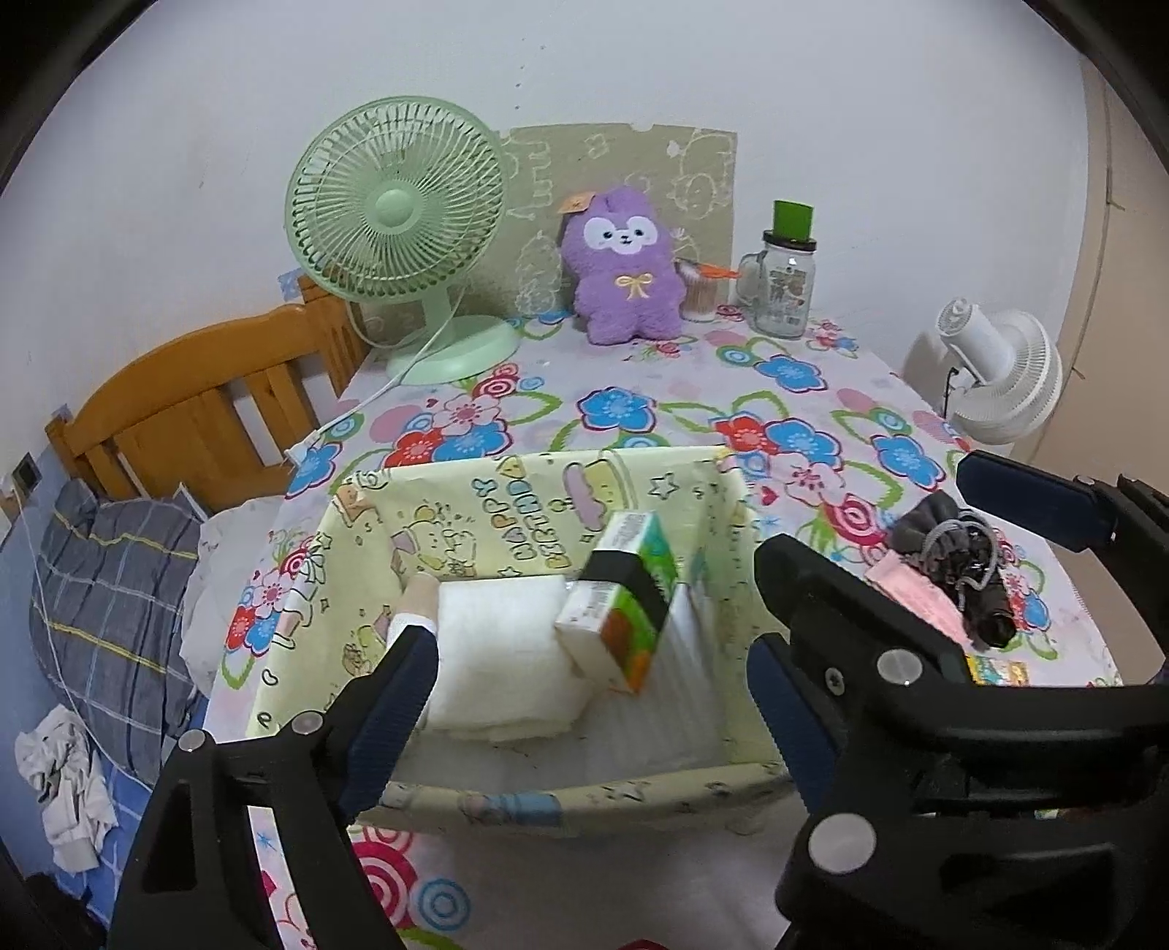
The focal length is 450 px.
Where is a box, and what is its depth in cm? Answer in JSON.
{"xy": [614, 612], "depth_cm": 17.6}
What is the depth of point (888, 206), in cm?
50.4
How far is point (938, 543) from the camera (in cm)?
22.7
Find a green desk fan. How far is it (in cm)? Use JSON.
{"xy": [395, 196], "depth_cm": 28.9}
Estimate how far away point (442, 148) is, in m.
0.28
